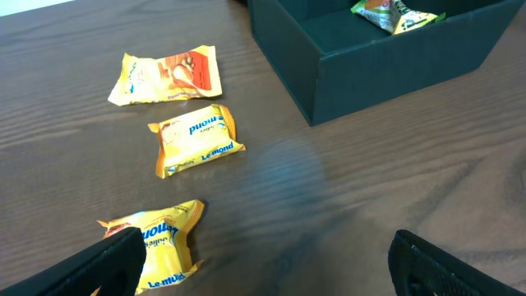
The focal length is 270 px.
If someone said the green packet seen at (386, 12) is farther from the camera than the yellow packet seen at (165, 224), would they be right or wrong?

right

After trading the spots of the yellow packet seen at (165, 224) and the green packet seen at (386, 12), which way would the green packet seen at (386, 12) have moved in the picture, right or left?

left

If the yellow packet seen at (165, 224) and the green packet seen at (386, 12) swapped places, would the yellow packet seen at (165, 224) end up closer to the camera than it is now?

no

A curtain is raised over the photo from its bottom edge. Which of the green packet seen at (386, 12) or the yellow packet seen at (165, 224) gets covered first?

the yellow packet

Suppose the robot wants the box seen at (348, 66) to leave its view as fast as possible. Should it rotate the camera right or left?

left

Taking leftward in the camera view as positive, is the sideways position of the green packet seen at (386, 12) minus that of the gripper negative or positive?

negative

